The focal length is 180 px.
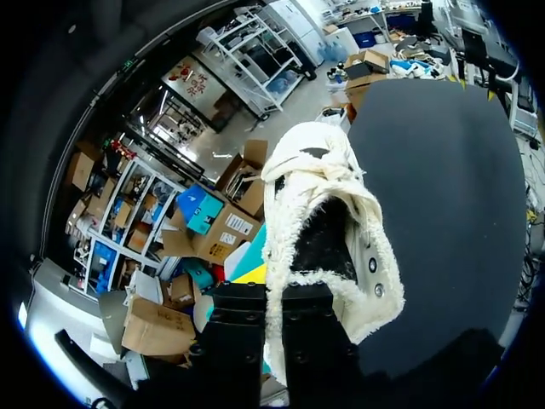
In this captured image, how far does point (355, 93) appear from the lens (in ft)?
3.785

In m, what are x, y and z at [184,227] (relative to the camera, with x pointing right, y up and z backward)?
(-0.837, -0.258, -1.518)

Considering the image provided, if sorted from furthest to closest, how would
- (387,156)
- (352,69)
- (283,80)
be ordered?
(283,80), (352,69), (387,156)

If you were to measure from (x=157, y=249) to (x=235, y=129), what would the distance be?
2477mm

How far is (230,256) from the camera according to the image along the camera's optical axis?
1.312m

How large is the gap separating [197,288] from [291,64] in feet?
12.492

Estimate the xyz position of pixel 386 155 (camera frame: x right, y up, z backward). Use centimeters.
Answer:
(33.7, 13.5, -45.6)

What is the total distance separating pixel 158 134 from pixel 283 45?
2.765 metres

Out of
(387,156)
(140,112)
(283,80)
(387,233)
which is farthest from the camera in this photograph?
(283,80)

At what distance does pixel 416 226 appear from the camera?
316 mm

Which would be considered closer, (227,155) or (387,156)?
(387,156)

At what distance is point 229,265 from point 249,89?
294.1cm

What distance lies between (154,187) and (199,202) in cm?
128.9

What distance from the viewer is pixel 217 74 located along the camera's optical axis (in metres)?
2.456

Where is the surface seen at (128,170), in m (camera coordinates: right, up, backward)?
(-1.790, 0.360, -1.650)

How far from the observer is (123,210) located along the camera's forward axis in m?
1.607

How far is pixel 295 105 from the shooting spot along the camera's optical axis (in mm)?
2730

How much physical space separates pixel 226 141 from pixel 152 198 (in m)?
1.700

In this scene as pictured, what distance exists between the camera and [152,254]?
2132mm

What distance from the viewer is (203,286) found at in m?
1.311

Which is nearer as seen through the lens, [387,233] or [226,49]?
[387,233]

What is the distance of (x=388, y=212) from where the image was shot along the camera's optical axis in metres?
0.382

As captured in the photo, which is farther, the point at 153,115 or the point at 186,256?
the point at 153,115
